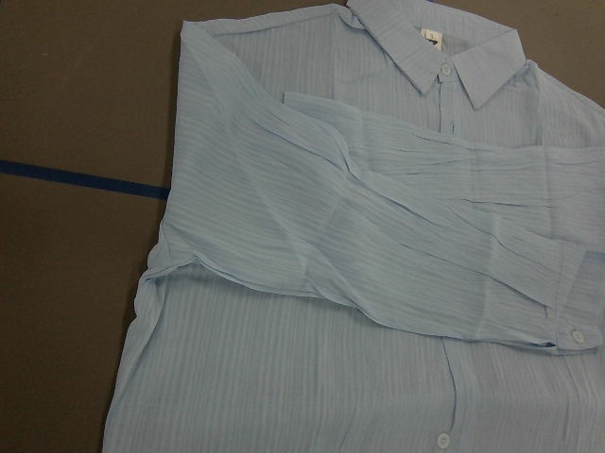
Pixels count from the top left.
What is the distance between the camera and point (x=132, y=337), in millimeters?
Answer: Roughly 316 millimeters.
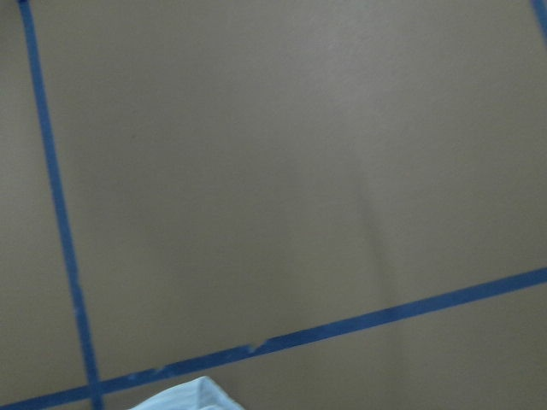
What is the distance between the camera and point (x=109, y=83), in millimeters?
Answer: Roughly 330 millimeters.
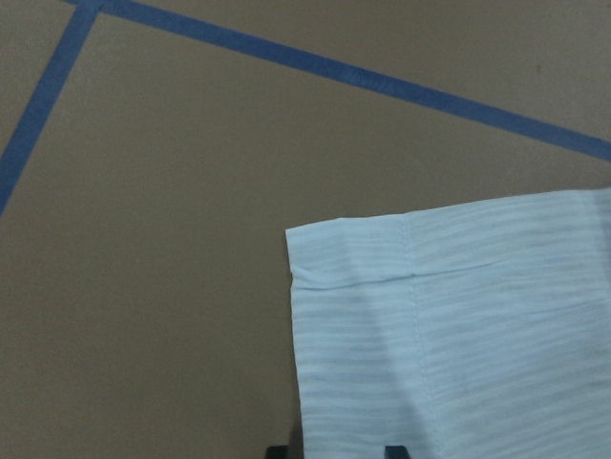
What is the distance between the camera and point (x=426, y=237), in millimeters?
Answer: Roughly 181 millimeters.
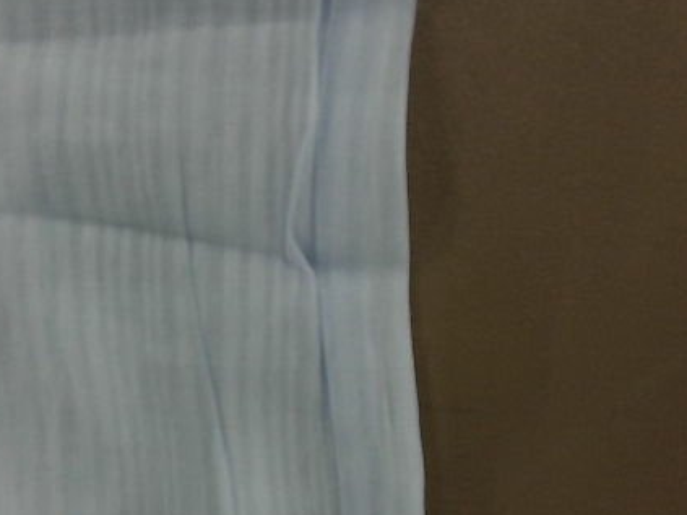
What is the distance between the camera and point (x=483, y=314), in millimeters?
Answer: Roughly 143 millimeters.
